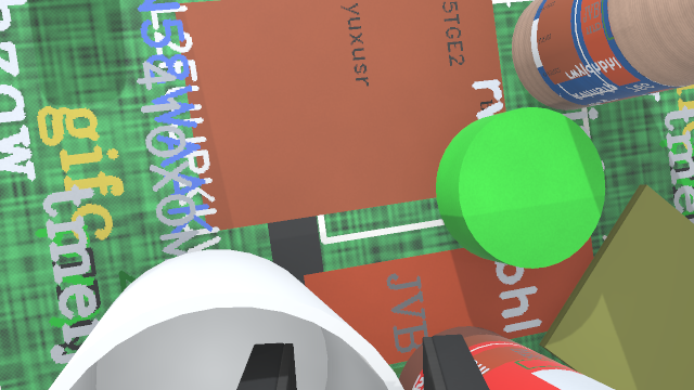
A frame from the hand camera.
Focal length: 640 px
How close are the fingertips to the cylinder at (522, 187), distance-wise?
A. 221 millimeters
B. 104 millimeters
B.
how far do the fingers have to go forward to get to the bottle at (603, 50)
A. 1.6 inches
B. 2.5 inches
B.
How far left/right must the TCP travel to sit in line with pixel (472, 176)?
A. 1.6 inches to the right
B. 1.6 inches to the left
A.
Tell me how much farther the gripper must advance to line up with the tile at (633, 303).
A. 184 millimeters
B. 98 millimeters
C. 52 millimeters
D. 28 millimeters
B.
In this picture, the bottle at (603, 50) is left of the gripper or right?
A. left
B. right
B.
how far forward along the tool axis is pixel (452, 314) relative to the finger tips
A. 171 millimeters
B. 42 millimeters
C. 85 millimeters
C.
